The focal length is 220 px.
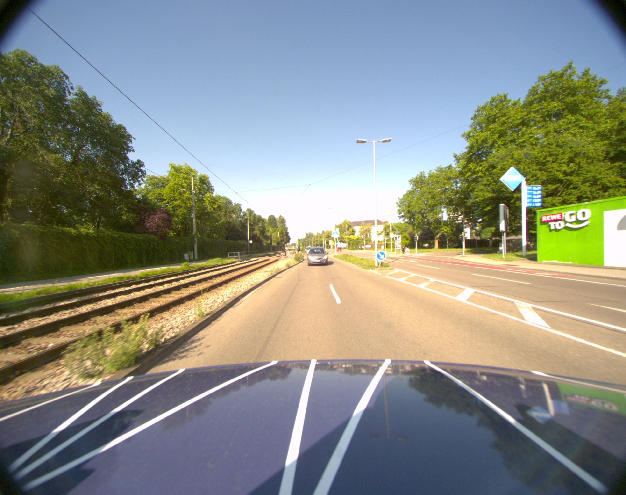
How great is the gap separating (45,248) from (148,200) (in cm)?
1385

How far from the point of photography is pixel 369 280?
1040 cm

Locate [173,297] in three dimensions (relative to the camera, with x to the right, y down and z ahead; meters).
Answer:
(-5.33, 1.78, 8.31)

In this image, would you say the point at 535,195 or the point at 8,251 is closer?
the point at 8,251

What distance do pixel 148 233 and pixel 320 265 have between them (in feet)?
54.6

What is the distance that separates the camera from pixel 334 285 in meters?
9.40

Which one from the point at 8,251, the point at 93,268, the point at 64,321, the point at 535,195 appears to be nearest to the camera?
the point at 64,321

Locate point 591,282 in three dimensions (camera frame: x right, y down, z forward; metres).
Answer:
(11.73, 1.39, 9.29)

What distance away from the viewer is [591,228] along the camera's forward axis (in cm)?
1288

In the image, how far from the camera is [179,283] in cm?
1155

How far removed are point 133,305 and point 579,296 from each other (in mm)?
13544

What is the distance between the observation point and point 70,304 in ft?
24.8

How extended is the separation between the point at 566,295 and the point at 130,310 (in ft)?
43.7

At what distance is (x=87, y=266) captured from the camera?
1427 centimetres

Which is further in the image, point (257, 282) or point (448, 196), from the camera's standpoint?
point (448, 196)

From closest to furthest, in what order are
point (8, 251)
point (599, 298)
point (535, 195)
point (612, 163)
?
point (599, 298) < point (8, 251) < point (535, 195) < point (612, 163)

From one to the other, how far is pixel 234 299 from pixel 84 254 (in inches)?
553

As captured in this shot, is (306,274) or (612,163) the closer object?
(306,274)

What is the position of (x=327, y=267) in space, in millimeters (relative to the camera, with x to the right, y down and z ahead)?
(1077, 1386, 17250)

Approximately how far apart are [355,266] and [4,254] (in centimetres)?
1926

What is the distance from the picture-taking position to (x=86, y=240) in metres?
14.3

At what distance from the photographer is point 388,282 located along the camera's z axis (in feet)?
31.9

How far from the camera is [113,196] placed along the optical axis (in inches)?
837
